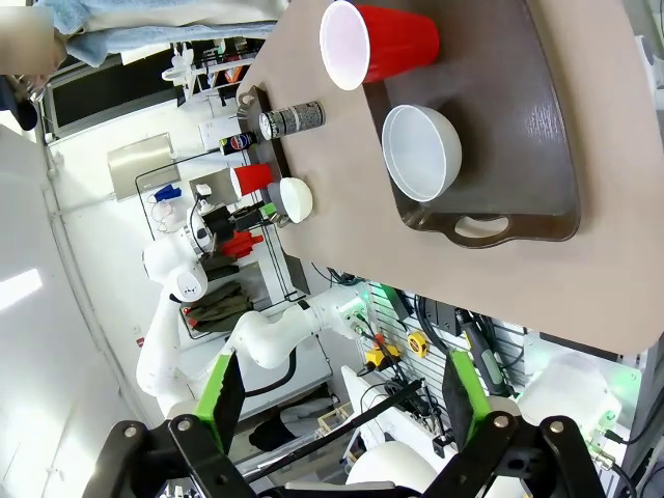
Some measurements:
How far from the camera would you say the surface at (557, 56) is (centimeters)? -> About 25.4 centimeters.
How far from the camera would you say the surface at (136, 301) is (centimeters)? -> About 384.9 centimeters.
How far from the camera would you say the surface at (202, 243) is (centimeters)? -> About 83.1 centimeters.
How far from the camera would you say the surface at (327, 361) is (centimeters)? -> About 455.1 centimeters.
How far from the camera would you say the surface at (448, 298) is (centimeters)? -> About 54.0 centimeters.
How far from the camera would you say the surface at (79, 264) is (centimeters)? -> About 357.8 centimeters.
